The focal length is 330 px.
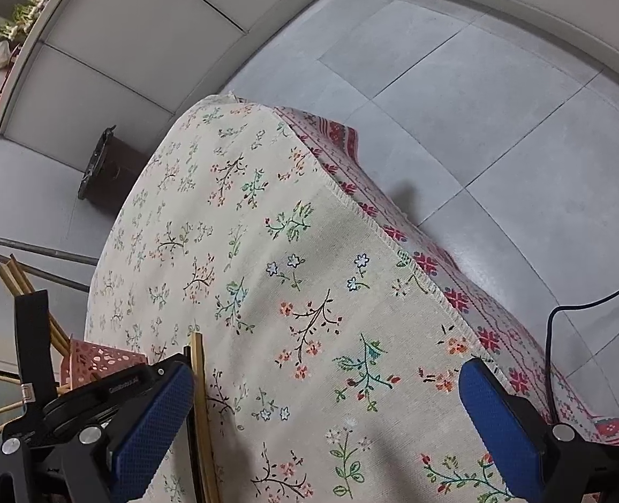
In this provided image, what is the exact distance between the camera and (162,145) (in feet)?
1.598

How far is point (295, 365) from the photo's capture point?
0.211m

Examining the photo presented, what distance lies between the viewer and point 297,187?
0.814ft

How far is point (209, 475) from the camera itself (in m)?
0.226

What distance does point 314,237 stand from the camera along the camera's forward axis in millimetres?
217

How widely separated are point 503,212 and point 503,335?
314mm

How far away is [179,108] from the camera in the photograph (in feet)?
3.688

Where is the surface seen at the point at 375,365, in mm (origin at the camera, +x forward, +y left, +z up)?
(175, -37, -63)

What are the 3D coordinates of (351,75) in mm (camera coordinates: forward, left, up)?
(700, -94, 418)

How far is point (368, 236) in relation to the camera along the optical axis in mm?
202

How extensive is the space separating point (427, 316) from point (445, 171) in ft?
1.270

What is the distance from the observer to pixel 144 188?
48.0cm

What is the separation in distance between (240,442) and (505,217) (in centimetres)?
42.1

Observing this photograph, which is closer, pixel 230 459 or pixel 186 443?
pixel 230 459

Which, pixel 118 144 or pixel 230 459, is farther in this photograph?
pixel 118 144

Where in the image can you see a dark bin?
(111, 171)

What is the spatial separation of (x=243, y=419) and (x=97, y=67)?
1216 millimetres

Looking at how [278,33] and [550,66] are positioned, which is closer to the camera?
[550,66]
